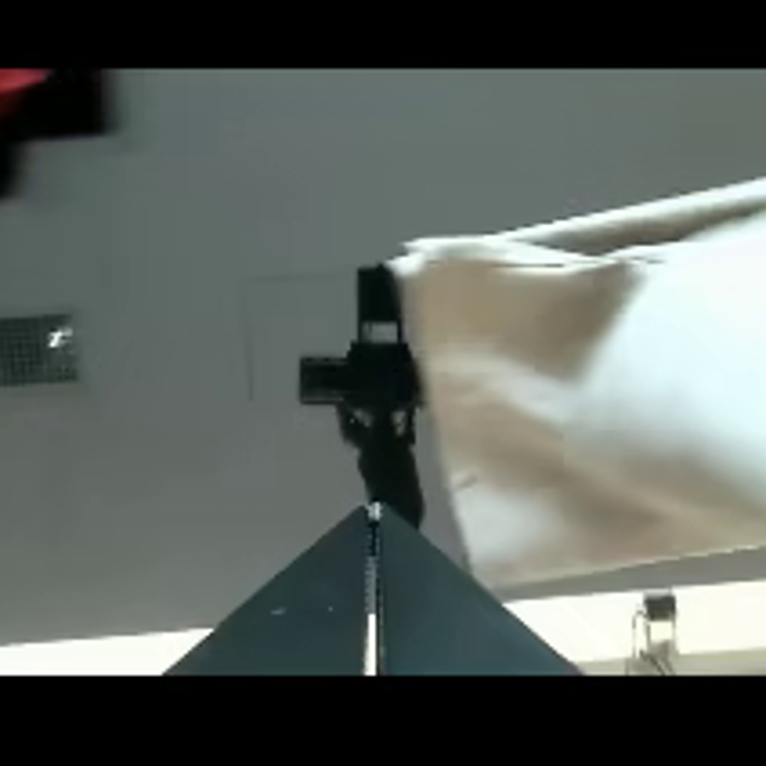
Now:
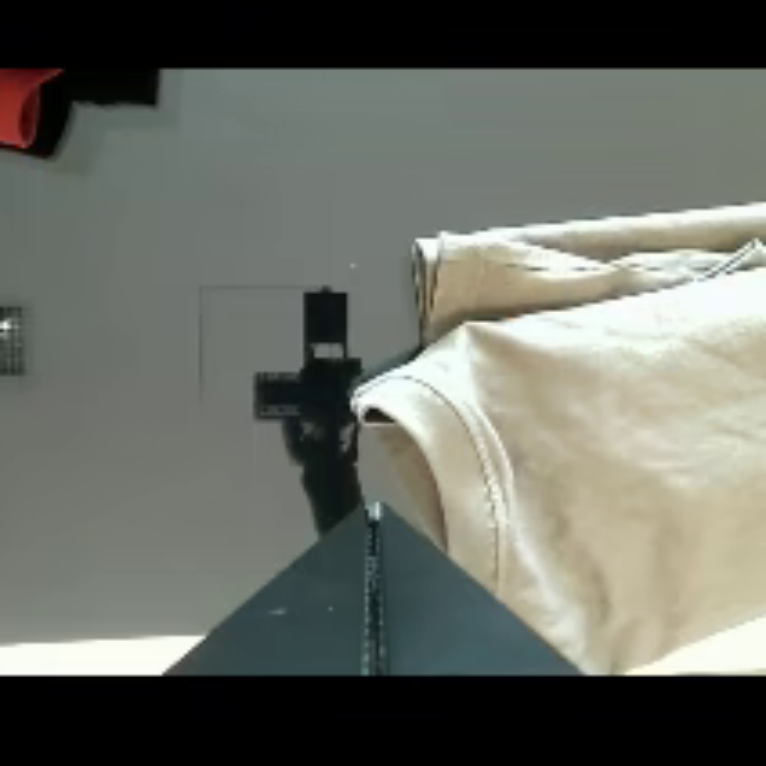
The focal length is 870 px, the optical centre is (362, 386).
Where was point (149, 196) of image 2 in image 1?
[113, 230]
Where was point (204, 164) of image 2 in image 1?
[165, 192]
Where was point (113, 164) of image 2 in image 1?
[74, 200]
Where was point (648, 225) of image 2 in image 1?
[635, 220]
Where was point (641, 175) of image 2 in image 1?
[625, 165]
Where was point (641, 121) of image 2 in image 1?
[621, 107]
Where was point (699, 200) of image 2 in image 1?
[690, 187]
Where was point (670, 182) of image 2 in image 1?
[657, 170]
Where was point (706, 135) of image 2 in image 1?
[694, 116]
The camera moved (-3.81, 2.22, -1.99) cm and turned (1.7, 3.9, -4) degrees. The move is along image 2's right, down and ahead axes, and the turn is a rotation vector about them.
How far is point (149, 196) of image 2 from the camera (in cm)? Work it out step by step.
Same point in image 1: (113, 230)
Lens distortion: small
With the camera's turn undone = (113, 230) rotated by (-1.7, -3.9, 4) degrees = (60, 234)
Parallax in x = 60 - 149 = -89 px
Pixels from centre = 60 - 362 = -302 px
Depth = (focal length · move right - pixels from centre · move ahead) / parallax = (870 · (-3.81) - (-302) · (-1.99)) / (-89) = (-3314.7 - 600.98) / (-89) = -3915.68 / (-89) = 44.0 cm
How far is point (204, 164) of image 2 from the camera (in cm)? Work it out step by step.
Same point in image 1: (165, 192)
Lens distortion: small
With the camera's turn undone = (165, 192) rotated by (-1.7, -3.9, 4) degrees = (117, 200)
Parallax in x = 117 - 204 = -87 px
Pixels from centre = 117 - 362 = -245 px
Depth = (focal length · move right - pixels from centre · move ahead) / parallax = (870 · (-3.81) - (-245) · (-1.99)) / (-87) = (-3314.7 - 487.55) / (-87) = -3802.25 / (-87) = 43.7 cm
